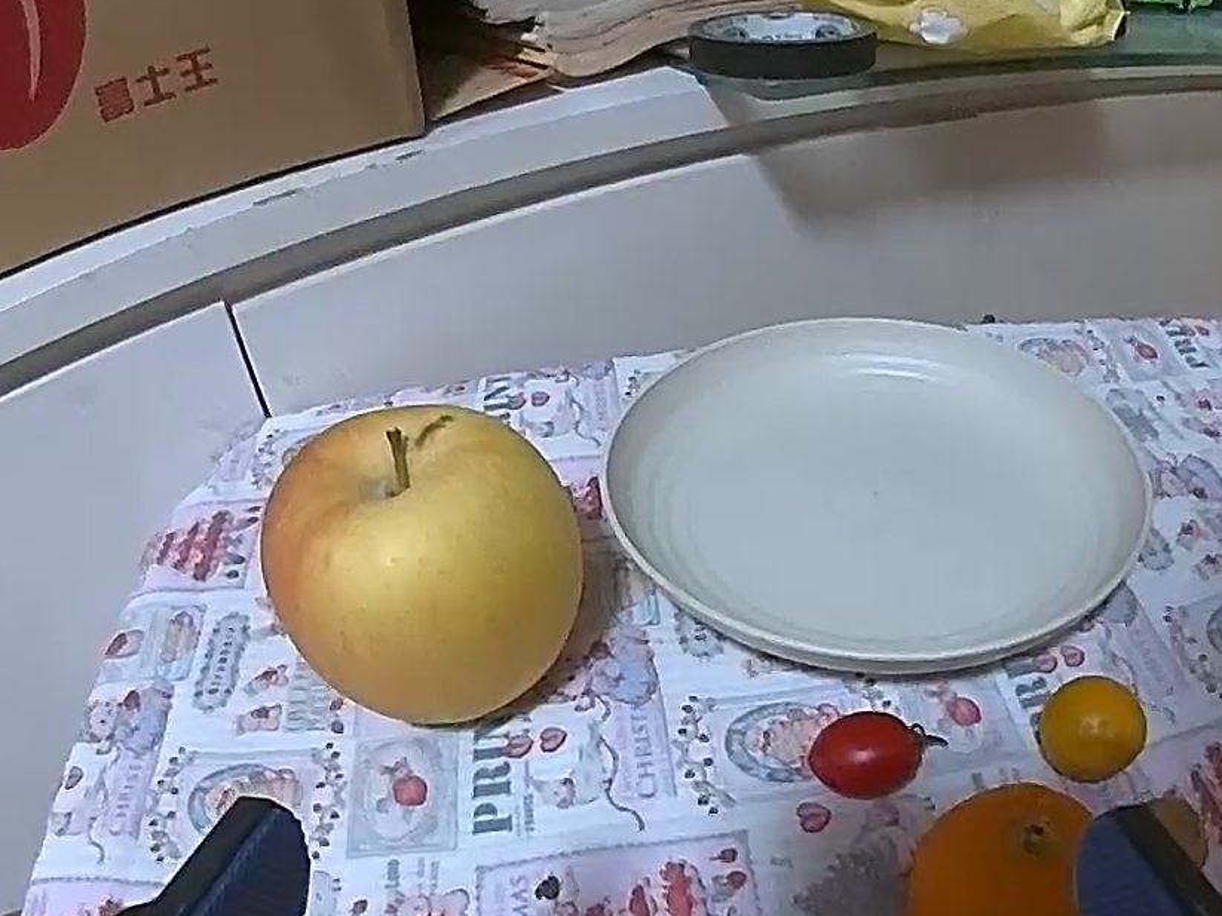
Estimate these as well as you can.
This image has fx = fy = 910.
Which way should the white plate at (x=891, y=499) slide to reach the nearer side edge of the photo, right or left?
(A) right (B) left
A
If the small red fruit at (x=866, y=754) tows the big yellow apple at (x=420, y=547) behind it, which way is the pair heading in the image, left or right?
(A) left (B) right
B
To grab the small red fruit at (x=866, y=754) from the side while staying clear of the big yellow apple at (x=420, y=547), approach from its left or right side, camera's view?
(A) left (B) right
B
